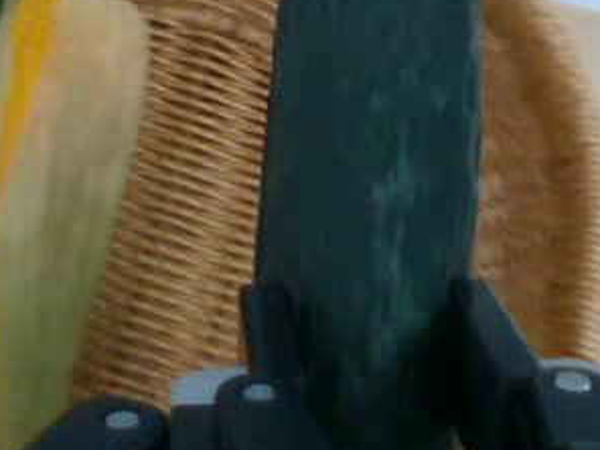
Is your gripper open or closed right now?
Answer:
My gripper is open, with its fingers apart on either side of a dark green object.
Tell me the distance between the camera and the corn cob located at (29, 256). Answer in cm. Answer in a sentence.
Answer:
The camera is 35.2 centimetres from the corn cob located at (29, 256).
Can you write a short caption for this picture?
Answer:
A dark green vegetable between gripper fingers above a woven basket.
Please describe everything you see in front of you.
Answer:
I see a long, dark green vegetable, like a cucumber or zucchini, between my black gripper fingers. Behind it is a tan woven basket. On the left is a pale green and yellow item that looks like corn in its husk.
